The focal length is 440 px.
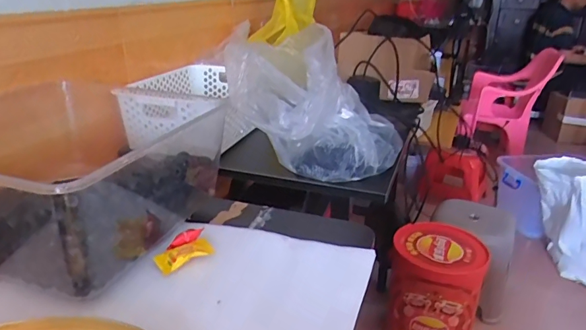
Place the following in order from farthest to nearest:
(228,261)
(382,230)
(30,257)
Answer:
(382,230), (228,261), (30,257)

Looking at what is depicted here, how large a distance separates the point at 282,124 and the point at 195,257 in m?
0.265

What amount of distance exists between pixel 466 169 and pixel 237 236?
6.978ft

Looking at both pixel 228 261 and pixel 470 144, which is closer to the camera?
pixel 228 261

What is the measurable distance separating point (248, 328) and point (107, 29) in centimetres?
60.1

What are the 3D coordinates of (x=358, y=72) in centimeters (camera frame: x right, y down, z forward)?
(17.2, -24.3, 116.8)

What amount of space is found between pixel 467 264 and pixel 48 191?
114.9 cm

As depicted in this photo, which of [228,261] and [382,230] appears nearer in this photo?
[228,261]

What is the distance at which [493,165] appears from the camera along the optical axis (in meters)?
2.258

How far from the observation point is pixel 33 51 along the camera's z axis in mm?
634

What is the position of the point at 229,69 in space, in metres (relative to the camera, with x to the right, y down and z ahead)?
(-0.097, -0.146, 0.676)

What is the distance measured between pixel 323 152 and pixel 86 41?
0.421 meters

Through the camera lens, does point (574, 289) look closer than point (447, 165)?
Yes

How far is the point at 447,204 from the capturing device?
1.680 m

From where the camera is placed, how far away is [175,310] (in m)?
0.417

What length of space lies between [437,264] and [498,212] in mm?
599

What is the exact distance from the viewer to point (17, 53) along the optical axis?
0.617 metres

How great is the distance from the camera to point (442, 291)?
1.224 m

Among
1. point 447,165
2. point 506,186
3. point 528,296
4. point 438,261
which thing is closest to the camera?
point 438,261

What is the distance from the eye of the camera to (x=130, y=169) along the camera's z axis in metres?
0.443

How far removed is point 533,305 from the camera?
1676mm

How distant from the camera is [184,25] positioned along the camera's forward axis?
104.8 cm

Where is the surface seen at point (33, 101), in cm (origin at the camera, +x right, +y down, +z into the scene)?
(-38.2, -9.4, 65.1)
